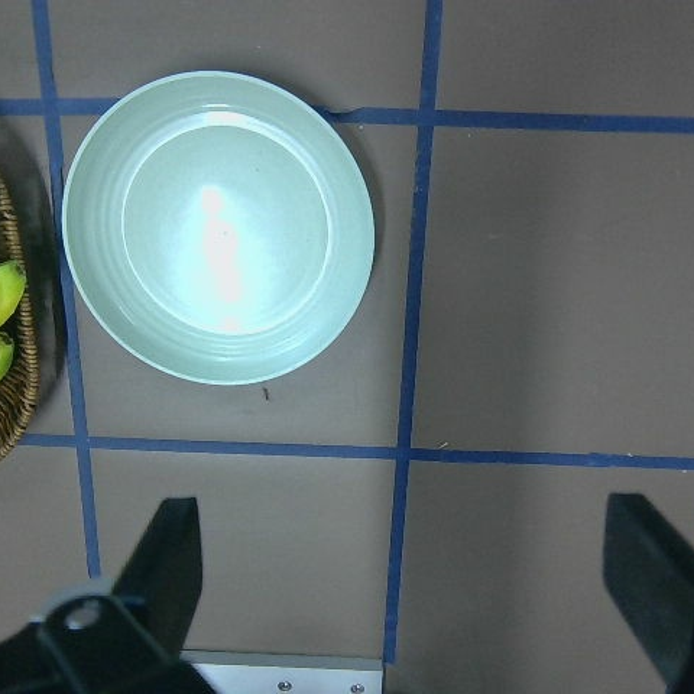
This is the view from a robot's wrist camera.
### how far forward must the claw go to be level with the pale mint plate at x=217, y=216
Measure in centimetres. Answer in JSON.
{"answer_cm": 30}

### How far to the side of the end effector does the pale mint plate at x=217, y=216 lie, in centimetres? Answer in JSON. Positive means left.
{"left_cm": 11}

